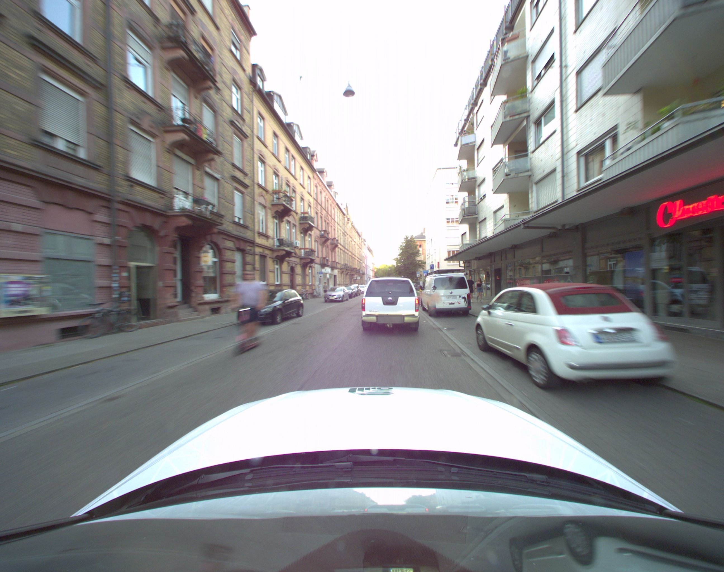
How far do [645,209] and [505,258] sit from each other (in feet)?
30.4

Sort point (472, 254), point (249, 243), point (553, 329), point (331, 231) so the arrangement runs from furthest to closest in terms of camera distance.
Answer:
point (331, 231), point (472, 254), point (249, 243), point (553, 329)

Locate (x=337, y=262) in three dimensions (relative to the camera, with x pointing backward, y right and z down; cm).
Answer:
(-4331, -465, -348)

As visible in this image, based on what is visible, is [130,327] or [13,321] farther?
[130,327]

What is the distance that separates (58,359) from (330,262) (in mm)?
35639

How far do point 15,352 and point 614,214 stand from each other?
1666 cm

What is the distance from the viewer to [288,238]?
25300 millimetres

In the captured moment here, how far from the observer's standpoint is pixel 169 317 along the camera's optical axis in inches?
437

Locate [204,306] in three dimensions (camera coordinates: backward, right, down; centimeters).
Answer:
(-1326, -795, 106)

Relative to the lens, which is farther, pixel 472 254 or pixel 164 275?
pixel 472 254

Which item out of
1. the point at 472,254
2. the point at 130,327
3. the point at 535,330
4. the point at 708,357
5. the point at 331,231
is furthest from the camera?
the point at 331,231

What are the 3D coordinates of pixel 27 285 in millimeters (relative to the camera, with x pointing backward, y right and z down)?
(-6716, -8427, 32)

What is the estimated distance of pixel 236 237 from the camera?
16.3 meters

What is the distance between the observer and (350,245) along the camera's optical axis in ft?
205

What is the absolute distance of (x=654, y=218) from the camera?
713 centimetres

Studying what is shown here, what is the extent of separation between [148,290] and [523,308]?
1359cm

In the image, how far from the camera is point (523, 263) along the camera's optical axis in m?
16.9

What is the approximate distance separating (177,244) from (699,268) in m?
18.6

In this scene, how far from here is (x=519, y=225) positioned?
35.4ft

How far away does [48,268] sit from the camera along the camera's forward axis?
24.4 feet

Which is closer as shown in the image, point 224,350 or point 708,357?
point 708,357

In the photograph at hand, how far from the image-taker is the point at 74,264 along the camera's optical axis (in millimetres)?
8067

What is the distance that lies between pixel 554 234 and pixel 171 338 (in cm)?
1462
